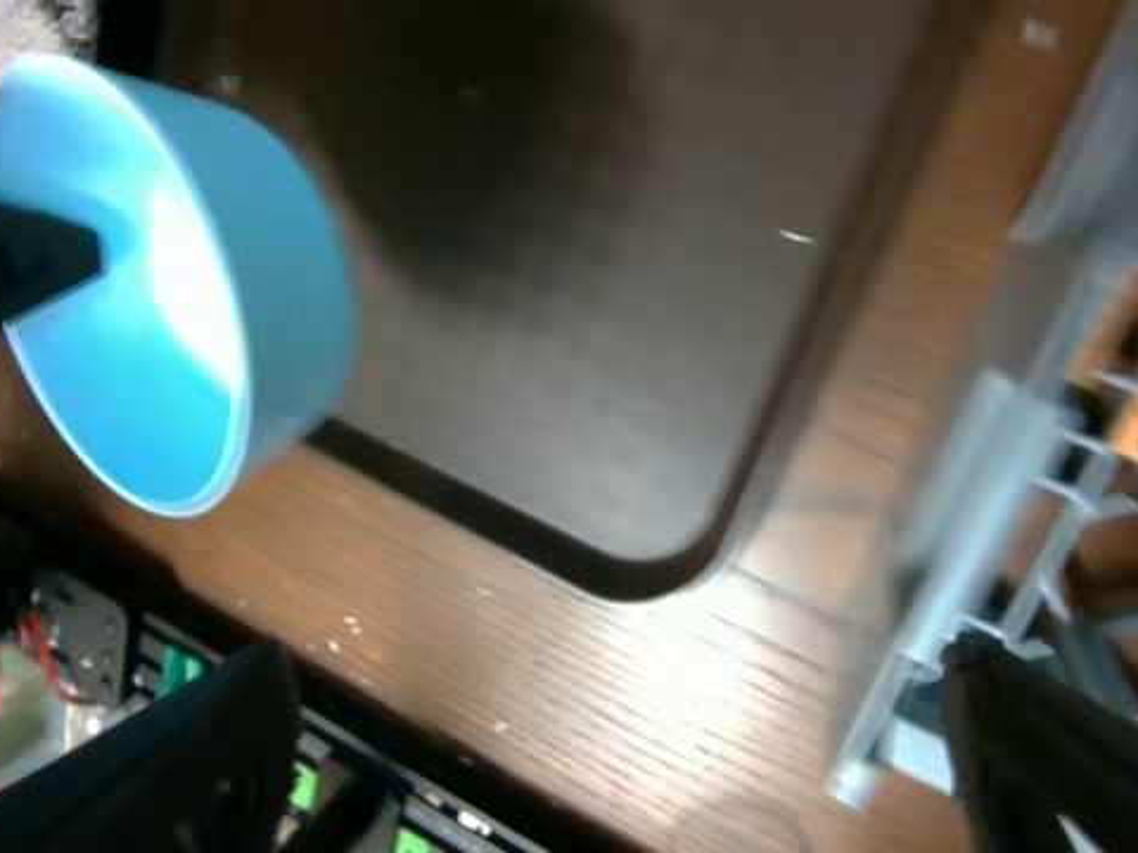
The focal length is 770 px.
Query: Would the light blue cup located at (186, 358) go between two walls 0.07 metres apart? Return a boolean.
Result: False
